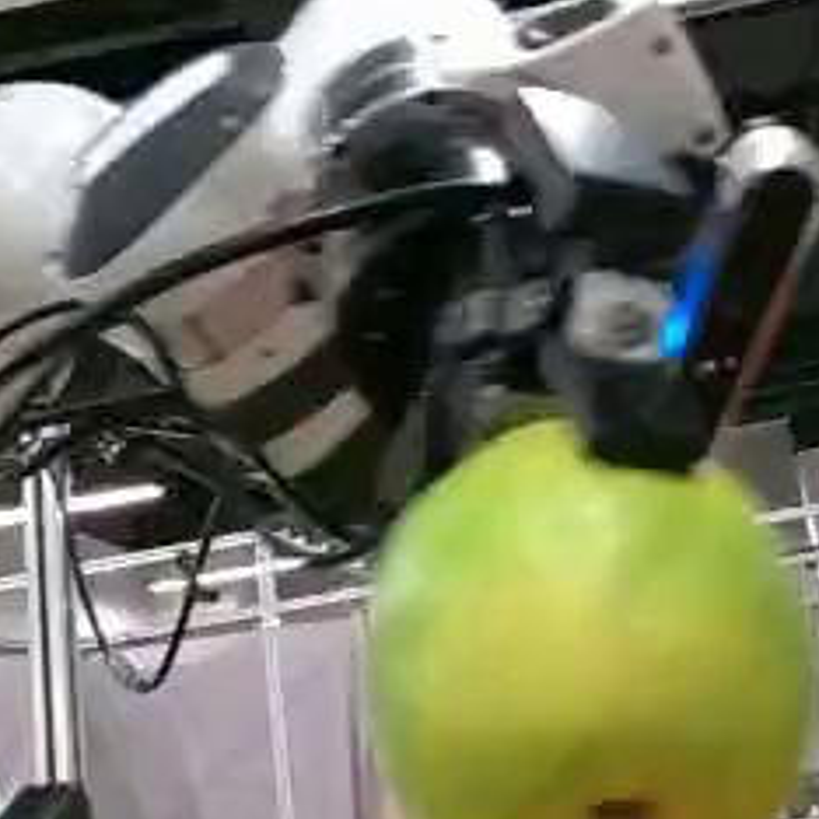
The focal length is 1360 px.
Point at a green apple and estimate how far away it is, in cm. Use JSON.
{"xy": [593, 649], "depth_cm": 22.5}
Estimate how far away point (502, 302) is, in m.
0.286
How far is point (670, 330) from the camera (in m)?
0.254
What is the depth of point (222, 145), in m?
0.346
